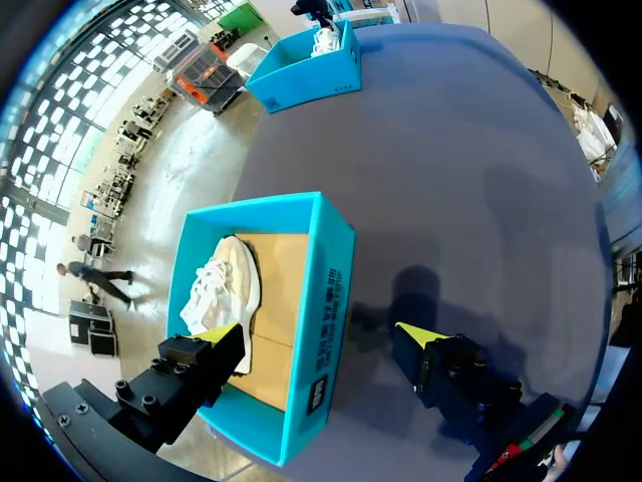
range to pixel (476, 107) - 31 centimetres
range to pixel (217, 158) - 214 centimetres
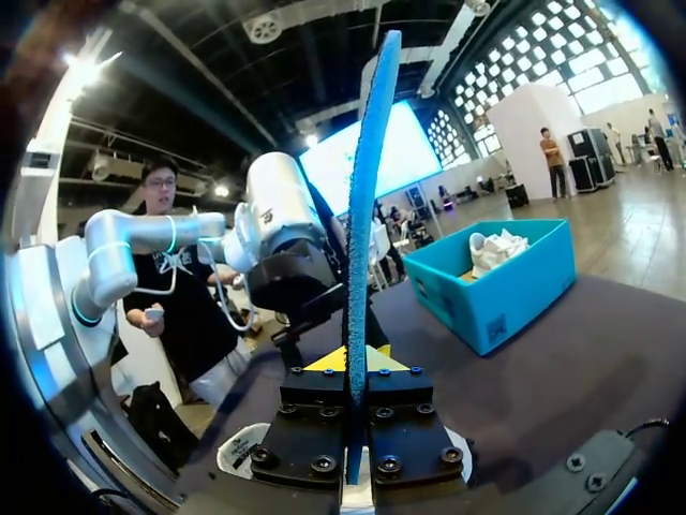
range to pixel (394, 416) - 6 centimetres
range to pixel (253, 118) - 436 centimetres
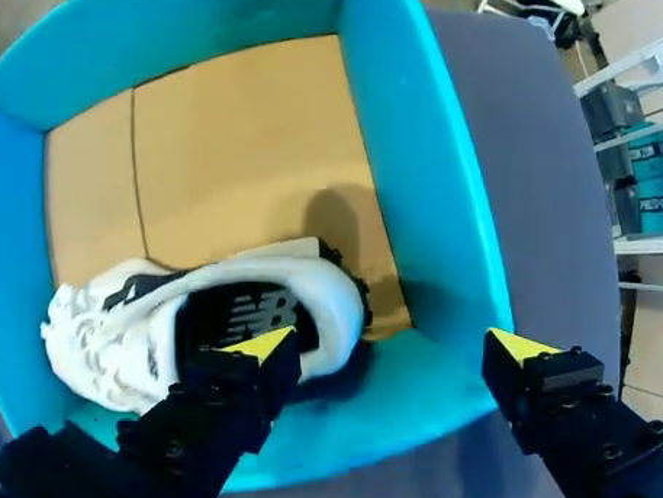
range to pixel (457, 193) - 13 centimetres
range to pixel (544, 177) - 27 centimetres
